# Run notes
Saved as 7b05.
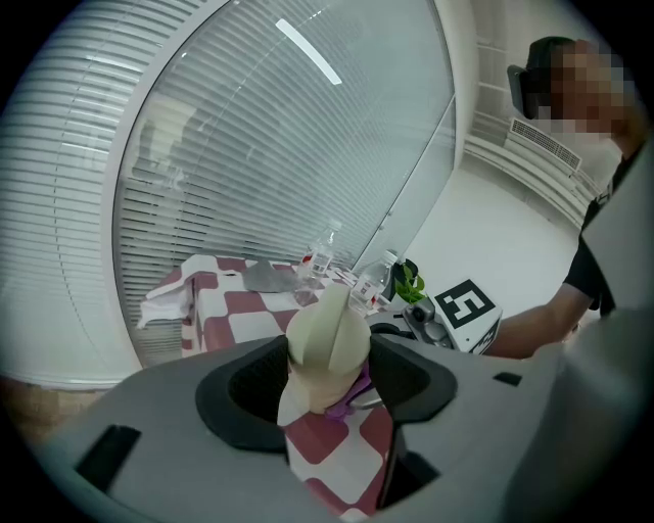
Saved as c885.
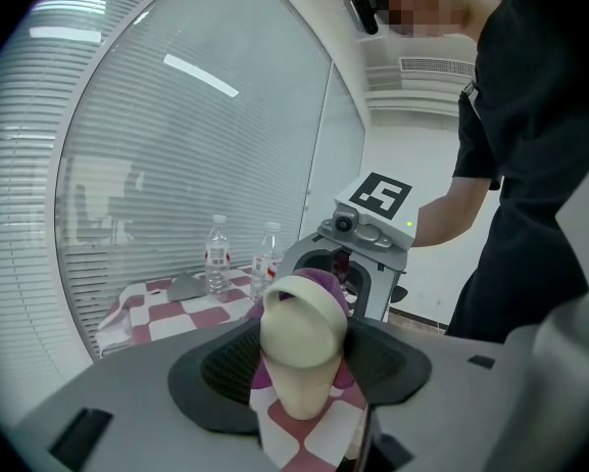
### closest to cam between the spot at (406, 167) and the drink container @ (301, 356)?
the drink container @ (301, 356)

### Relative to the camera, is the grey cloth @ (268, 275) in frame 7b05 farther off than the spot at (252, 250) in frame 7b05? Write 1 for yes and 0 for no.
0

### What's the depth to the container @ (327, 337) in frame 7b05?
0.070 m

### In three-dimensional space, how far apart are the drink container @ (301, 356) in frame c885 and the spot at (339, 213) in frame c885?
0.126 m

